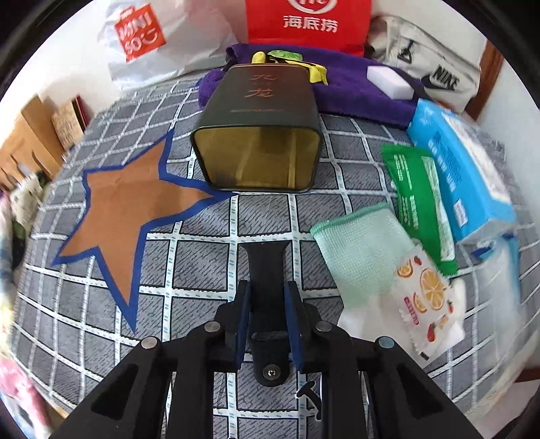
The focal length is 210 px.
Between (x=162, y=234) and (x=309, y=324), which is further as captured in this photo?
(x=162, y=234)

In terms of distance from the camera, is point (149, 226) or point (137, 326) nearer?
point (137, 326)

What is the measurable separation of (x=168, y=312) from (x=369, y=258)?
0.133 meters

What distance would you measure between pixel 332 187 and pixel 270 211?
56 mm

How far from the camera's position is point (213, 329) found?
76 millimetres

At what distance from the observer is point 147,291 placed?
122 millimetres

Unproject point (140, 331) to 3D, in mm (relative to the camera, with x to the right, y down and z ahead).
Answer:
(-86, 65, 110)

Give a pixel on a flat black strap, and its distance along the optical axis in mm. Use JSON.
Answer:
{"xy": [267, 267], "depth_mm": 129}

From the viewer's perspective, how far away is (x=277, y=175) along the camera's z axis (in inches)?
5.58

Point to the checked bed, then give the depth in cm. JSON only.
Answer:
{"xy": [201, 242], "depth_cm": 13.8}

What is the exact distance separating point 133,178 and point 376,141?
25.3cm

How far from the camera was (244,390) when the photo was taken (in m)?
0.098

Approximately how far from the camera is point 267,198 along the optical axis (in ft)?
0.504

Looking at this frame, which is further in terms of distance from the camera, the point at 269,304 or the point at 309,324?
the point at 269,304

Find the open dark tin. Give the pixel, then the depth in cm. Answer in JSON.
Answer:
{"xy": [259, 134], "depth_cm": 10.9}

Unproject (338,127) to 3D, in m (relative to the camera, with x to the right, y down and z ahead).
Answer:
(0.078, -0.116, 0.194)

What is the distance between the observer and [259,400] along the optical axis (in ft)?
0.311

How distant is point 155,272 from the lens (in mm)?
128

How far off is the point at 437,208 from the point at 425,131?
0.105 meters

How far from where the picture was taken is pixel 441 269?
0.376 feet
